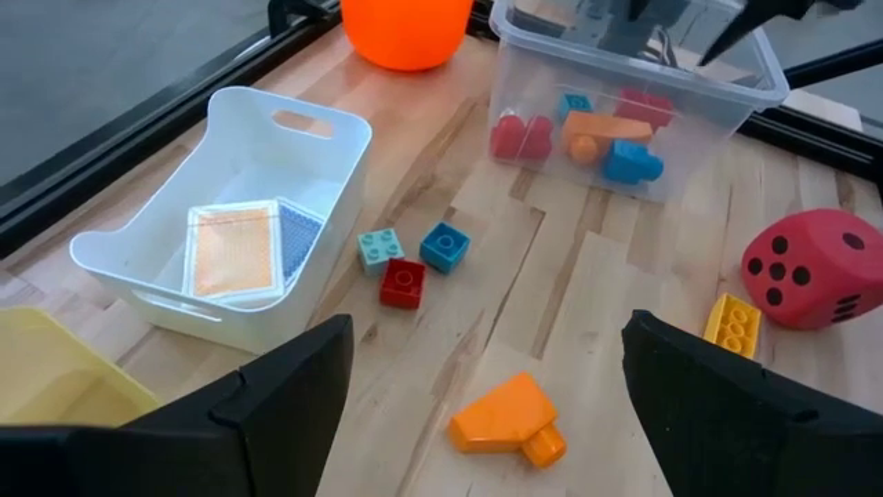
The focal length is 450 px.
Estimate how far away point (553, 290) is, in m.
0.393
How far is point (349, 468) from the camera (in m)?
0.287
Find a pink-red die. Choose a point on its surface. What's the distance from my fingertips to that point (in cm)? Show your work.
Where the fingertips would meet: pixel (486, 330), depth: about 11.0 cm
Pink-red die: pixel (814, 269), depth: about 36.4 cm
Ahead = object depth - fingertip depth = 36.4 - 11.0 = 25.4 cm
Right of the fingertips: about 29.4 cm
Down from the fingertips: about -0.5 cm
Distance = sqrt(ahead^2 + right^2 + down^2) = sqrt(25.4^2 + 29.4^2 + (-0.5)^2) = 38.9 cm
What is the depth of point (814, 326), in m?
0.395
